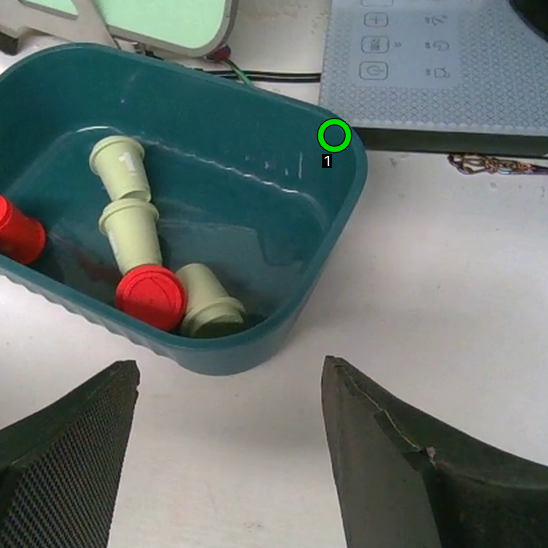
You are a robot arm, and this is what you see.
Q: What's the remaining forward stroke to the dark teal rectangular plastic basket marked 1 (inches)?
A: Something like 7.0 in.
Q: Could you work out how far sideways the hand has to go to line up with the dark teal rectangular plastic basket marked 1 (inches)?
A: Estimate: 2.5 in to the right.
